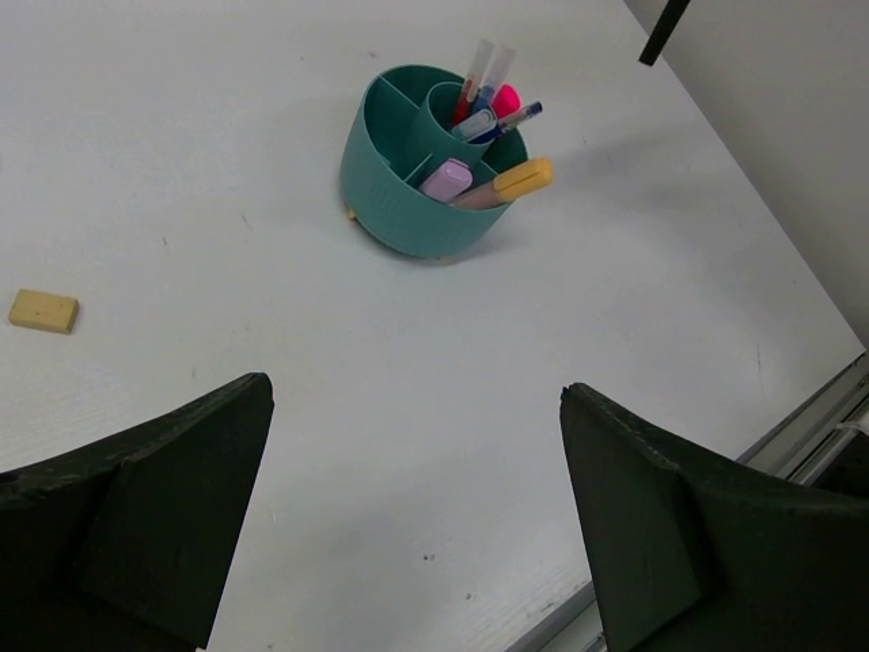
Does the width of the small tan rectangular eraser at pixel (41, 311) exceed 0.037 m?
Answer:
No
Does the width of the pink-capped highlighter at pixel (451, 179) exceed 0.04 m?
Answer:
No
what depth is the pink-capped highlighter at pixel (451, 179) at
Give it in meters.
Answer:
0.357 m
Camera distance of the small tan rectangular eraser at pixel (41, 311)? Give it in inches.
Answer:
13.3 in
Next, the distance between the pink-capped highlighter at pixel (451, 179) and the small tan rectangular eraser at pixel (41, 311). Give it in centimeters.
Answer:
27.8 cm
